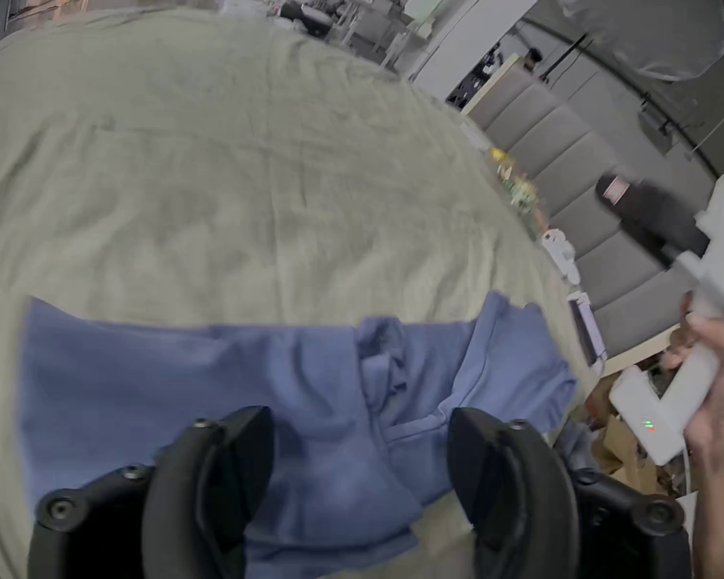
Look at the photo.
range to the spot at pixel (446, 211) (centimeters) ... 38
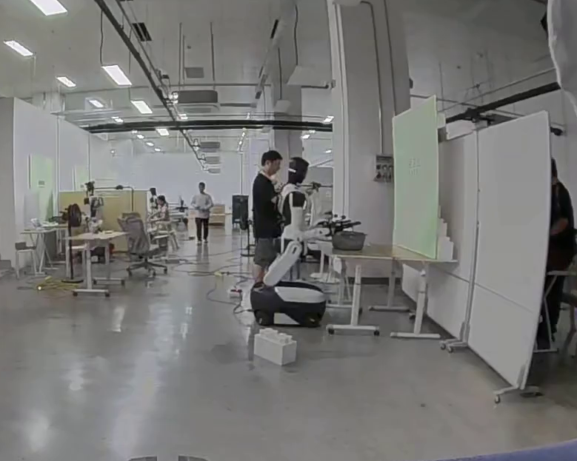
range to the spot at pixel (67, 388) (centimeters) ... 225
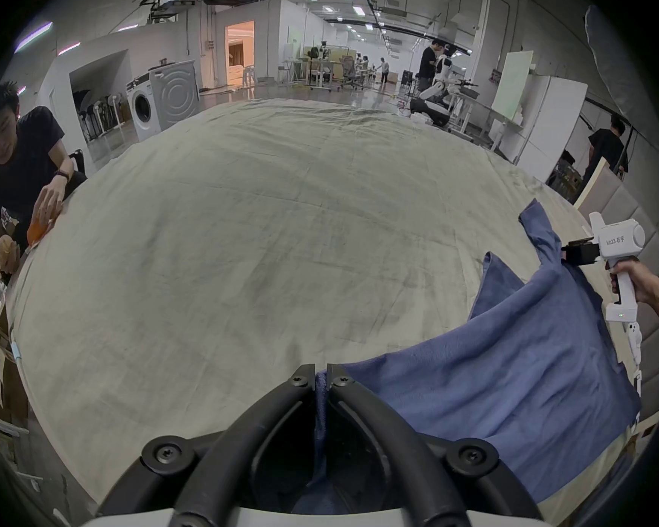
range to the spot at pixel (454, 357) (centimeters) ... 14
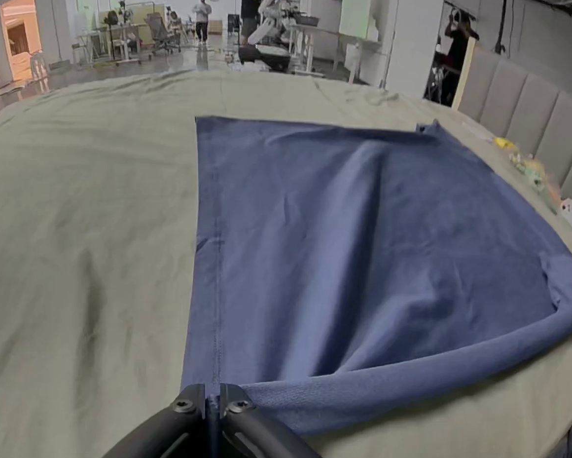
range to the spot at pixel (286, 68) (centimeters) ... 364
